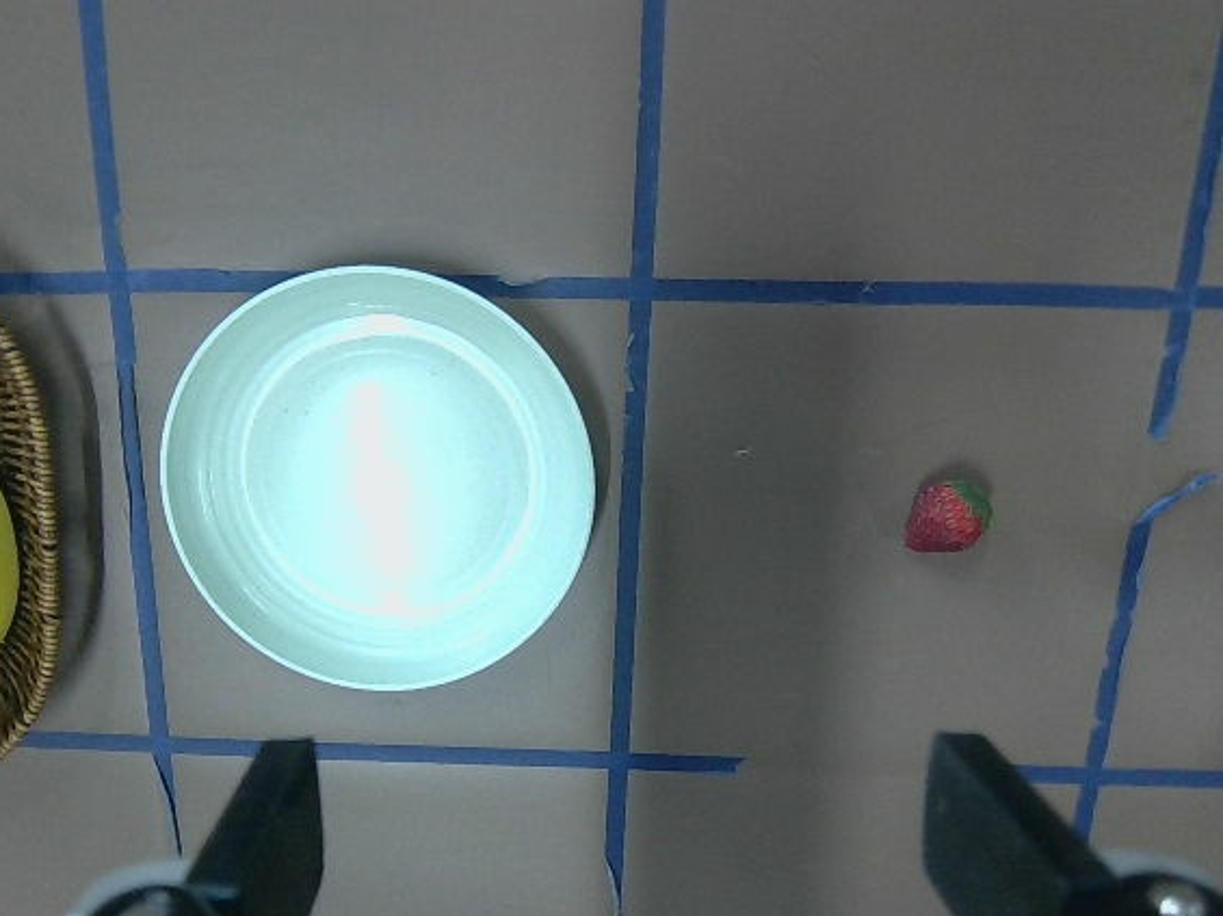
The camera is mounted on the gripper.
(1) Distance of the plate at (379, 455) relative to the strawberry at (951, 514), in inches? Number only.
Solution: 10.2
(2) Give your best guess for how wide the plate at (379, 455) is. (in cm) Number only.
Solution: 19.6
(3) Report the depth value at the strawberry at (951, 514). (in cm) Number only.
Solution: 44.4
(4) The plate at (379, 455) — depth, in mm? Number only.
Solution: 471
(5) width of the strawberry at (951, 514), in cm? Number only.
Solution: 3.3
